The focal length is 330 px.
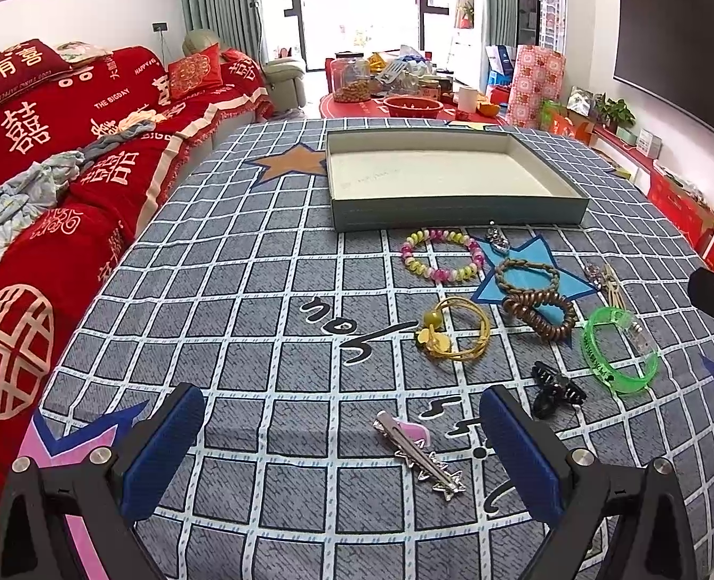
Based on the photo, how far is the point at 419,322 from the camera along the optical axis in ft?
0.74

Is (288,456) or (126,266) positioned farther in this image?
(126,266)

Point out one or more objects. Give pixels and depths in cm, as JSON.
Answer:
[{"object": "cloth", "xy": [241, 299], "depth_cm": 24.6}]

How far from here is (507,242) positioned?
28.8cm

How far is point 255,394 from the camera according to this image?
18.9 cm

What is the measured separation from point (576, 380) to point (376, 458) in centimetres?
14.5

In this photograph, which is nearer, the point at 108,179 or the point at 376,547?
the point at 376,547

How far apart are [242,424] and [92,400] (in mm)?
127

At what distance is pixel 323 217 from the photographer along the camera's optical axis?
12.82 inches

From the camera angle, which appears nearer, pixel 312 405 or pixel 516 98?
pixel 312 405

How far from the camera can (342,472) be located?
0.15 metres

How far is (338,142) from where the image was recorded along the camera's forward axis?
0.44 metres

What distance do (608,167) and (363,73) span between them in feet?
4.02

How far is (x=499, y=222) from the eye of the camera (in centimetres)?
31.0

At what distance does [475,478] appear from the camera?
5.76 inches

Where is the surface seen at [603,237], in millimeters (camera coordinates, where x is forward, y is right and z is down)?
(300, 286, -60)

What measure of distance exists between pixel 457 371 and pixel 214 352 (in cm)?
16.4

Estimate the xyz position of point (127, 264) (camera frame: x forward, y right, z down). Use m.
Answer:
(0.282, -0.238, -0.027)
